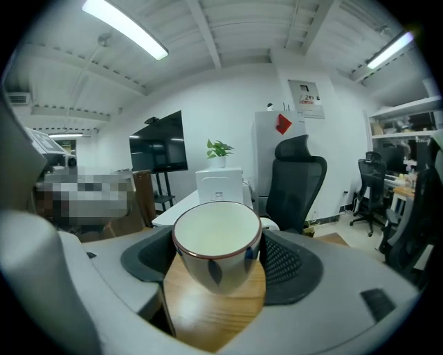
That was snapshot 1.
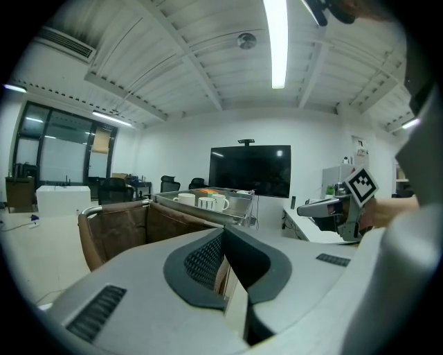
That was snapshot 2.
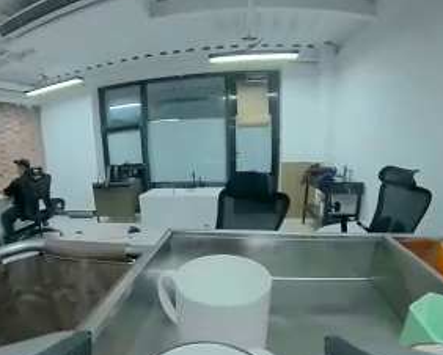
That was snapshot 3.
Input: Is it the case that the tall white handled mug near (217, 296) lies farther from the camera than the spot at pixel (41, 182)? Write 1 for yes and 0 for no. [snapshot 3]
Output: 0
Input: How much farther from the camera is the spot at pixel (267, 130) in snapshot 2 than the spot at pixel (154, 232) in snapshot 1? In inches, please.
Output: 68.7
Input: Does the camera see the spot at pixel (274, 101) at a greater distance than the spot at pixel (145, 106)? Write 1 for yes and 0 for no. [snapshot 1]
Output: 0
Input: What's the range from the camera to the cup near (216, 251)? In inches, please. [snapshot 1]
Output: 2.2
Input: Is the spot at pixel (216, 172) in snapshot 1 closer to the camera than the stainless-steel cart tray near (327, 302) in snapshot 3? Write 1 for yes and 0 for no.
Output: 0
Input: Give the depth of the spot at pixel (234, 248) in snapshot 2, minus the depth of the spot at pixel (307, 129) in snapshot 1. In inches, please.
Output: -37.7
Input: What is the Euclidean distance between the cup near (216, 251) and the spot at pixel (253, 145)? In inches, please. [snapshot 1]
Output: 52.2
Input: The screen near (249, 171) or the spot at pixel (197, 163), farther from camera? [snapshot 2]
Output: spot at pixel (197, 163)
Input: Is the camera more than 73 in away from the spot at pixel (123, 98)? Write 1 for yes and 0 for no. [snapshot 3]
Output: 1
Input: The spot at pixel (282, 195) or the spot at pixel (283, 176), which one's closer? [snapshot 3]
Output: spot at pixel (282, 195)
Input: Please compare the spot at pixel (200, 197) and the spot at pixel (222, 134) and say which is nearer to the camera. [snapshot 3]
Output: spot at pixel (200, 197)
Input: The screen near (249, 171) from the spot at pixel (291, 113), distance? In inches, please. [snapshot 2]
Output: 60.1
